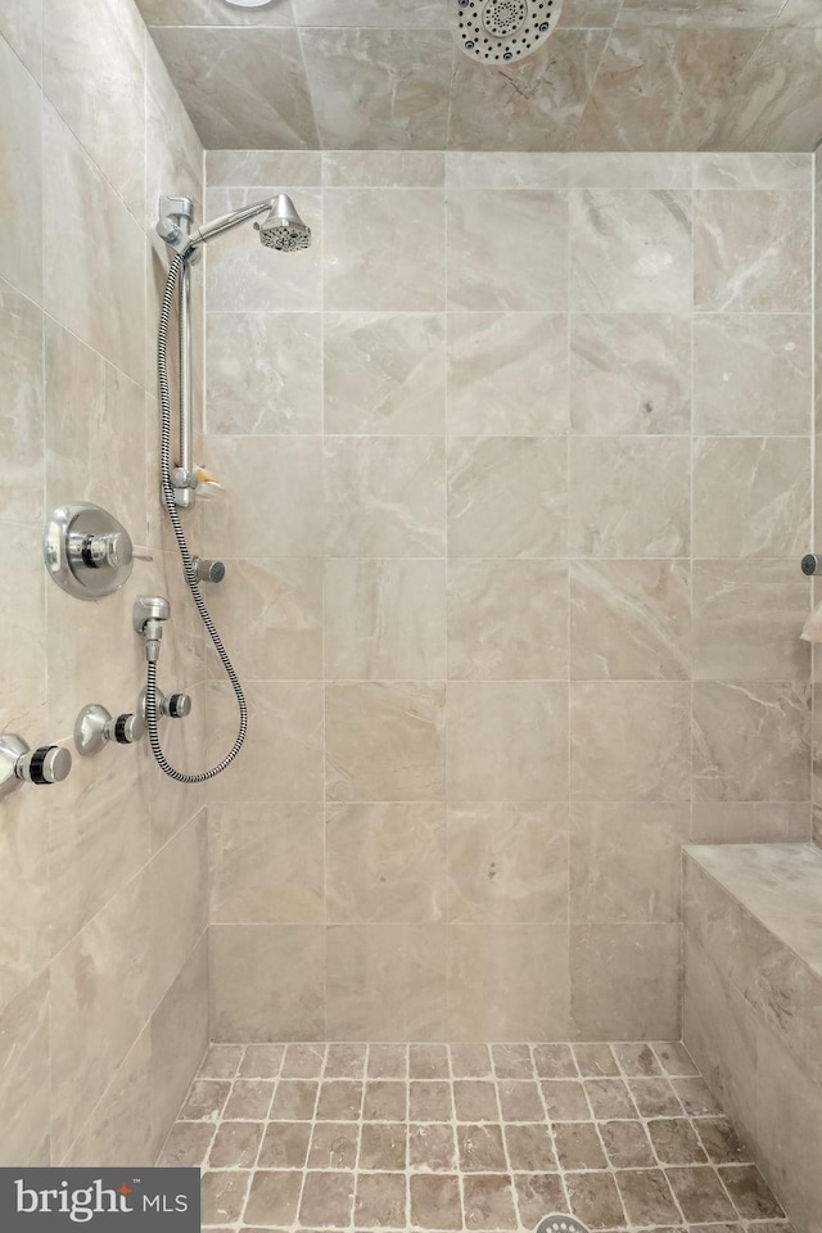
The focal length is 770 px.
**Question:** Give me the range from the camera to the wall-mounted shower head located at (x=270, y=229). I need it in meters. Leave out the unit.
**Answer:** 1.64

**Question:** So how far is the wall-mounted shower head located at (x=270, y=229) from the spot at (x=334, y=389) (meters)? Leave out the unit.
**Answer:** 0.44

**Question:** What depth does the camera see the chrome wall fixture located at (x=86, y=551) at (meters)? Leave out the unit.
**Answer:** 1.28

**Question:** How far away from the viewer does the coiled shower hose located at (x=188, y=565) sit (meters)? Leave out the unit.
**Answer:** 1.77

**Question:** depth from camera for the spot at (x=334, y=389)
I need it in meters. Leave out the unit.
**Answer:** 1.99

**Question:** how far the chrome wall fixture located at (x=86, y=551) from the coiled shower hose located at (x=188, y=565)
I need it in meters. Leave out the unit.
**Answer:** 0.49

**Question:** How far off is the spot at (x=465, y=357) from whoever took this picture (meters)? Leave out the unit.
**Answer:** 1.99

